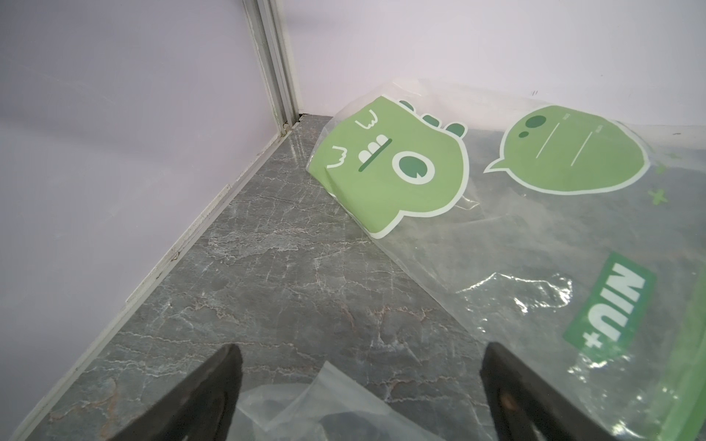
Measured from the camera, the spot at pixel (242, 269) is 235 mm away.
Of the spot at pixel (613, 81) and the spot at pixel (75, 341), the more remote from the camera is the spot at pixel (613, 81).
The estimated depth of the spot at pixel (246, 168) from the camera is 389 mm.
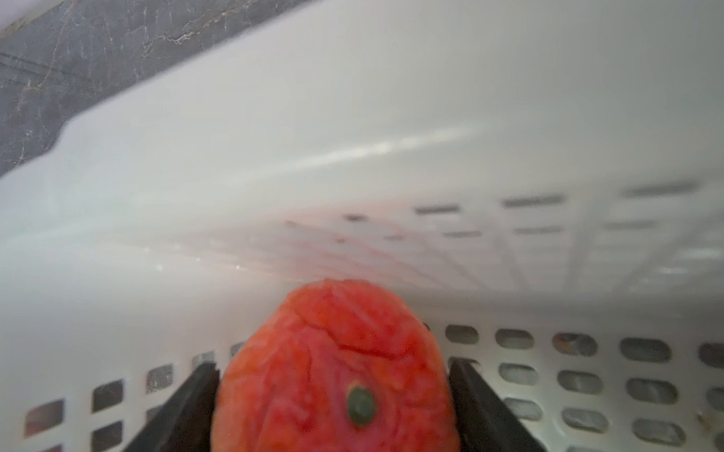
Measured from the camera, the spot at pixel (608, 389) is 109 mm away.
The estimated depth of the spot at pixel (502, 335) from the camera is 121 mm.
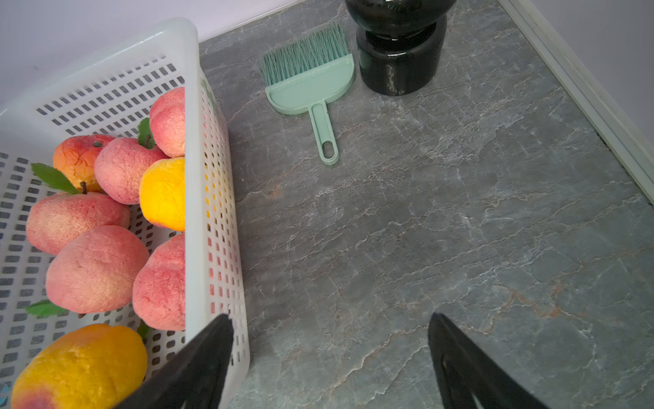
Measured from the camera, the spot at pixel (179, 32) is 222 mm away.
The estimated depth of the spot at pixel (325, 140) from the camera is 261 mm.
